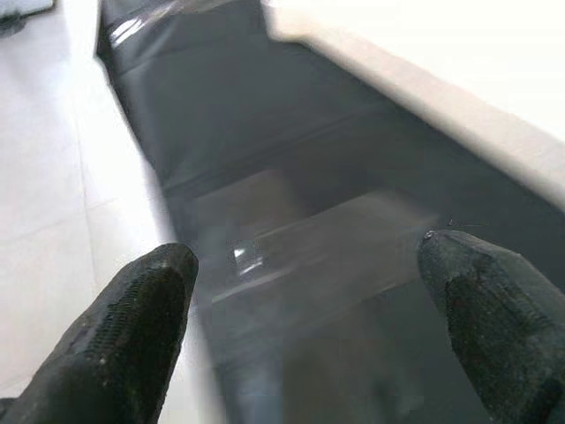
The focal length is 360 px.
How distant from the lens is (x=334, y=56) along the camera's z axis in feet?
1.043

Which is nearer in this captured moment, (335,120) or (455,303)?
(455,303)

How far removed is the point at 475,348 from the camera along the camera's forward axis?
73 mm

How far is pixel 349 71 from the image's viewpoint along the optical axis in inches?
11.85

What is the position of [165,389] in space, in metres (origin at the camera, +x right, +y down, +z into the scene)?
(-0.026, 0.039, 0.076)

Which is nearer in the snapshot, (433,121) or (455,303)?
(455,303)

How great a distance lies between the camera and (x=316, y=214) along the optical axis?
0.214 meters

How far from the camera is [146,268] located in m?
0.077

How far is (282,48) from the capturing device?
34.5cm

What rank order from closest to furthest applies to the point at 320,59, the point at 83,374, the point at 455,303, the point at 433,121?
the point at 83,374 < the point at 455,303 < the point at 433,121 < the point at 320,59

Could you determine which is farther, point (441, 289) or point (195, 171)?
point (195, 171)

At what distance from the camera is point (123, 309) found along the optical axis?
0.221ft

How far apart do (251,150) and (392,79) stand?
0.124m

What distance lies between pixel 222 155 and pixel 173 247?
17.8cm

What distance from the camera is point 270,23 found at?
380mm

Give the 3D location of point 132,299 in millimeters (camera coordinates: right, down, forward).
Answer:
(-30, 18, 70)

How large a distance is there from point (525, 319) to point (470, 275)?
0.045 feet

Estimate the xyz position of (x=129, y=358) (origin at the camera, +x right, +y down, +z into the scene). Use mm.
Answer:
(-28, 26, 62)

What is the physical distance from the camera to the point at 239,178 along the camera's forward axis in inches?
9.55

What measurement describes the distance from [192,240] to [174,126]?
0.392 feet

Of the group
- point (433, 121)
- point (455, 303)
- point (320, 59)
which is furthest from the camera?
point (320, 59)

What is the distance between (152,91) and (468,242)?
1.054 ft
